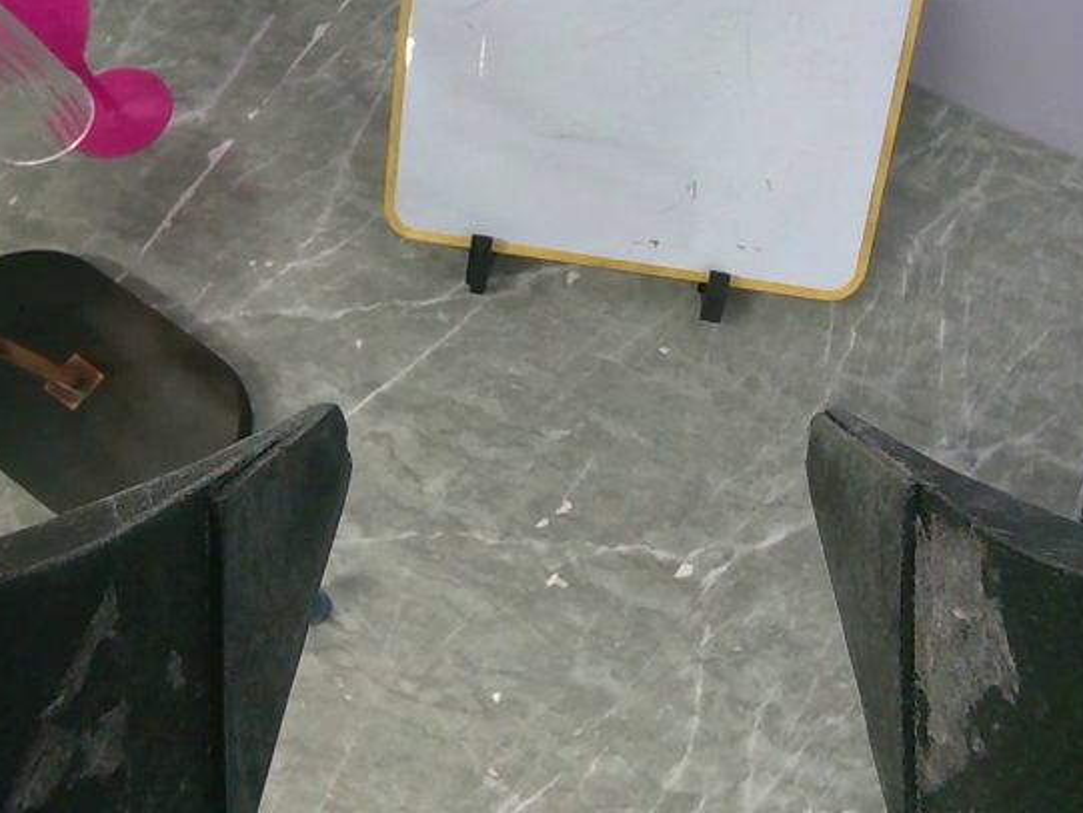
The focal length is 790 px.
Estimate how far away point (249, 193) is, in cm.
52.9
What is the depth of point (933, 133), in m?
0.562
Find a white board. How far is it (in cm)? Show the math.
Location: (647, 87)
Edges: (404, 52), (895, 123)
Apparent span = sqrt((895 - 404)^2 + (123 - 52)^2) = 496 px
Physical span: about 29.4 cm
Distance from the camera = focal length * physical span / apparent span = 790 * 29.4 / 496 = 46.8 cm
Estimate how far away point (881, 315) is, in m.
0.509
